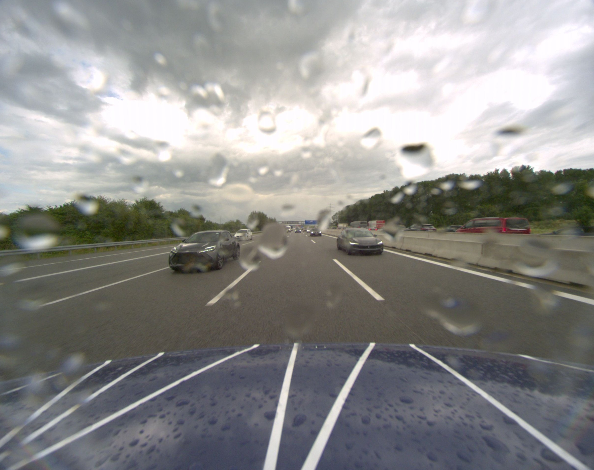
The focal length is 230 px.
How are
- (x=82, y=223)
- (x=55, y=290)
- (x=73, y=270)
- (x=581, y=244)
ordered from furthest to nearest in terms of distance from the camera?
(x=82, y=223), (x=73, y=270), (x=581, y=244), (x=55, y=290)

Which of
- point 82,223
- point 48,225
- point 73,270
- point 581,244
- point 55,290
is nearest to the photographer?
point 55,290

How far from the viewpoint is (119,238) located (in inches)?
1322

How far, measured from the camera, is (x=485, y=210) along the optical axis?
202ft

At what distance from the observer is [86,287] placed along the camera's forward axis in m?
7.03

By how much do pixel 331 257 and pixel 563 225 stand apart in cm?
6367

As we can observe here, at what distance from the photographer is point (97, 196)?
34736mm

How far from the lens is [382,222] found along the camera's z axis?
6953 centimetres

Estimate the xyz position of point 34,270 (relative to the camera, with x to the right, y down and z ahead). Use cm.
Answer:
(-1237, 167, 1066)

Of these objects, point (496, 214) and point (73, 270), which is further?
point (496, 214)

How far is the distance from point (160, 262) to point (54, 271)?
4.11 meters

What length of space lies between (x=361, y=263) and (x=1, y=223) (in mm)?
35981

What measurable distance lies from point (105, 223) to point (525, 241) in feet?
142

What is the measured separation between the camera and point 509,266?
6.95 meters

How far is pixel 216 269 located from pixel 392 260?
7849mm

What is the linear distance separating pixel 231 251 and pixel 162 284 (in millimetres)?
3625

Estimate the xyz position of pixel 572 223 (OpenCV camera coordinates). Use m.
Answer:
(51.14, -2.07, 41.68)

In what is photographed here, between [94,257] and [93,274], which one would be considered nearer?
[93,274]

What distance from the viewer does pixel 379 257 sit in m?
11.4

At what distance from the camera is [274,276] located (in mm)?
7797

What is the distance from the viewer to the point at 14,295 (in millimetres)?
6354

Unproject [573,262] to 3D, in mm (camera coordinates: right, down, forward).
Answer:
(6505, 658, 5316)

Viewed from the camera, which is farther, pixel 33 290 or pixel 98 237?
pixel 98 237
